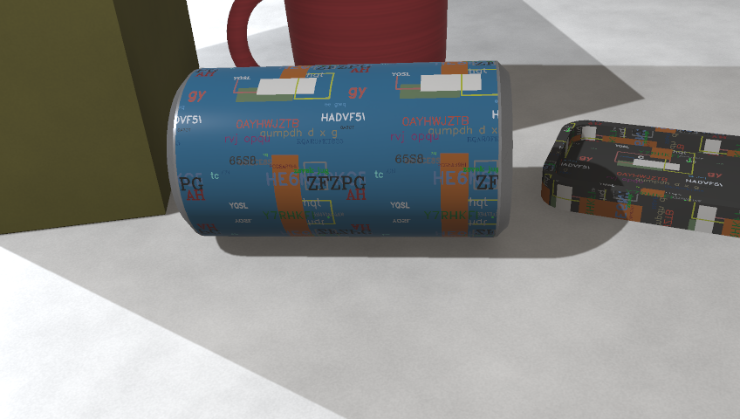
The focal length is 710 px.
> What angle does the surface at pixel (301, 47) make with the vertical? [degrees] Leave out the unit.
3
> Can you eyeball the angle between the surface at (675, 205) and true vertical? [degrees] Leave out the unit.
0
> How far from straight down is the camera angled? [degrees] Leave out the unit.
59
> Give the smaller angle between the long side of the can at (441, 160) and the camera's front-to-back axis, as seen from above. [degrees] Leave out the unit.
82
